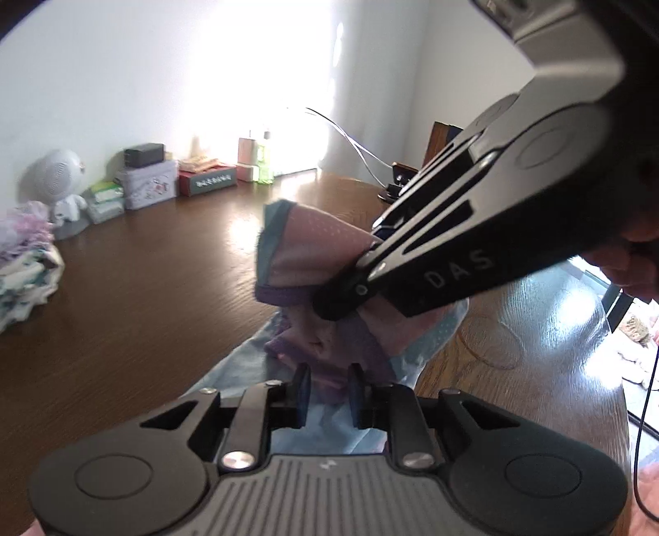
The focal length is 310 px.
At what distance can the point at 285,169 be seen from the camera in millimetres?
616

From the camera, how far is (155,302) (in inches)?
9.82

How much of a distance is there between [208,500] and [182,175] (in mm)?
535

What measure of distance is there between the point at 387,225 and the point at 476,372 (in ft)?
0.51

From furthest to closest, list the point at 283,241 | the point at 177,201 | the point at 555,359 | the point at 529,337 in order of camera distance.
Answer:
the point at 177,201, the point at 529,337, the point at 555,359, the point at 283,241

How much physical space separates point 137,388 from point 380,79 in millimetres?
1119

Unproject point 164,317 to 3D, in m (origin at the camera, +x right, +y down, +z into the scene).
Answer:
(-0.141, 0.017, 0.236)

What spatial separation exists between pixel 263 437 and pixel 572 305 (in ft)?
1.52

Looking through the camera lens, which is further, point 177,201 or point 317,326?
point 177,201

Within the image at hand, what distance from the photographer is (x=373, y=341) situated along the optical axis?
0.15m

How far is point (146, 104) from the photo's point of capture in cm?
39.1

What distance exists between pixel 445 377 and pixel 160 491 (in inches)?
8.62

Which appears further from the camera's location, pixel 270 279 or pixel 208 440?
pixel 270 279

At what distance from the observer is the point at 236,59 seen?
0.48m

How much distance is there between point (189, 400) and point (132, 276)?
0.26m

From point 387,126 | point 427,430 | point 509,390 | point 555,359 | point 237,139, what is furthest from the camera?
point 387,126

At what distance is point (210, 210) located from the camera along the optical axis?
430mm

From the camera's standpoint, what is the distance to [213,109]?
1.668ft

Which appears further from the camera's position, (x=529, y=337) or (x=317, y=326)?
(x=529, y=337)

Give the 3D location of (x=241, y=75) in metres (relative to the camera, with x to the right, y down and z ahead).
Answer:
(-0.187, -0.473, 0.508)

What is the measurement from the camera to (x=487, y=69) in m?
0.89

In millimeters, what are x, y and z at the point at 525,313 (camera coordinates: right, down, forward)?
(233, 19, 311)

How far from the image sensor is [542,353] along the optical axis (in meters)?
0.26
